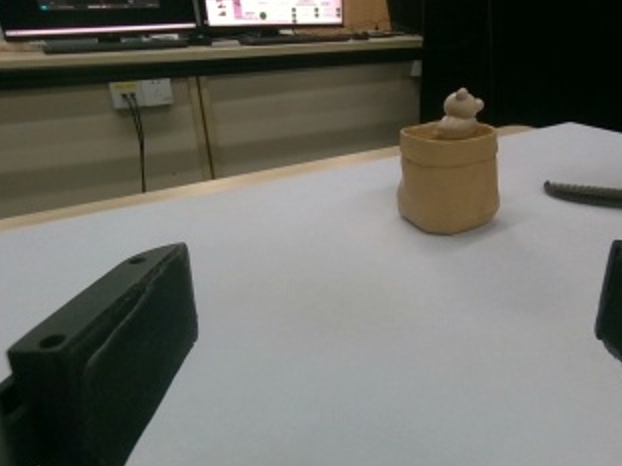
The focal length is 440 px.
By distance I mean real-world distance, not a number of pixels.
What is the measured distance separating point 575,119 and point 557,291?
0.992 meters

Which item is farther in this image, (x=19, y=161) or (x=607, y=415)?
(x=19, y=161)

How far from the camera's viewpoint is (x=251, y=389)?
8.43 inches

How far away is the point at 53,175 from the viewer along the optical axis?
4.552ft

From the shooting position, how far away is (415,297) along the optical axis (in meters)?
0.272

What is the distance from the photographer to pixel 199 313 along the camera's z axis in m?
0.275

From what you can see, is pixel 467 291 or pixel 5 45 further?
pixel 5 45

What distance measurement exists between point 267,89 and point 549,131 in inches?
43.42

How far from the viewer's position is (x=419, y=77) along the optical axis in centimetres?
171.2

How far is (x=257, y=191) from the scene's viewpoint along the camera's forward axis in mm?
449

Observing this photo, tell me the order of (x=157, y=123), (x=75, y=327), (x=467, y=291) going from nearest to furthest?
(x=75, y=327) → (x=467, y=291) → (x=157, y=123)

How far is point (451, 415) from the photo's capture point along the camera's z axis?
0.190 metres

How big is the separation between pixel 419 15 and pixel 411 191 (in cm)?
144.9

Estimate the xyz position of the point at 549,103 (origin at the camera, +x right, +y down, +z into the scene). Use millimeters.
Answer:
(635, -348, 1098)

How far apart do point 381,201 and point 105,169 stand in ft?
4.143

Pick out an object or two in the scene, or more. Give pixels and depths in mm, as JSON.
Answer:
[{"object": "cup", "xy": [449, 177], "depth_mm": 324}]

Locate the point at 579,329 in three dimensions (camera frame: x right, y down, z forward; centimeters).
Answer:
(15.3, 5.5, 23.3)

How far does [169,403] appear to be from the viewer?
21.0 cm
